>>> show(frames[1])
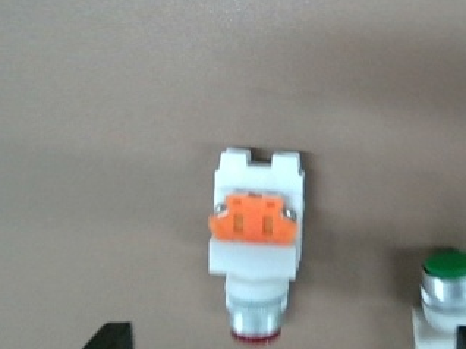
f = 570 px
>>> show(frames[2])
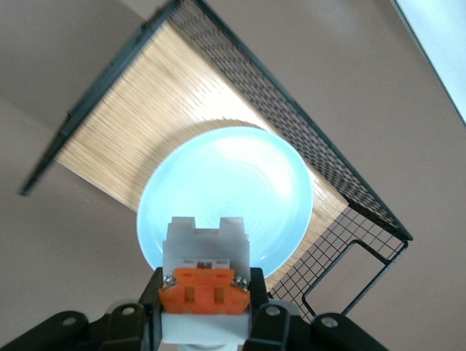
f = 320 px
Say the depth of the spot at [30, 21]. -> The image puts the spot at [30, 21] at a depth of 35.4 cm.
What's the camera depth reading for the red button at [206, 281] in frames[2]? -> The red button at [206, 281] in frames[2] lies at roughly 13.1 cm from the camera.
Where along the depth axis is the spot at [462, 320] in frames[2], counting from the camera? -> The scene depth at the spot at [462, 320] in frames[2] is 86.1 cm.
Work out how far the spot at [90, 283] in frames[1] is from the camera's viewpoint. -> The spot at [90, 283] in frames[1] is at a depth of 29.0 cm.
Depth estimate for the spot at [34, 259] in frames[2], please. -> Along the camera's viewing axis, the spot at [34, 259] in frames[2] is 44.5 cm out.
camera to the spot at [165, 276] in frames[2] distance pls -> Along the camera's viewing axis, the spot at [165, 276] in frames[2] is 14.0 cm out.
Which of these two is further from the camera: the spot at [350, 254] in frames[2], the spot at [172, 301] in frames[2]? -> Between the spot at [350, 254] in frames[2] and the spot at [172, 301] in frames[2], the more distant from the lens is the spot at [350, 254] in frames[2].
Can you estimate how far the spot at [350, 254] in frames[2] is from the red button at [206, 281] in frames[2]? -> The spot at [350, 254] in frames[2] lies at a distance from the red button at [206, 281] in frames[2] of about 56.8 cm.
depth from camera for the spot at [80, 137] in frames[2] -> The depth of the spot at [80, 137] in frames[2] is 26.4 cm.
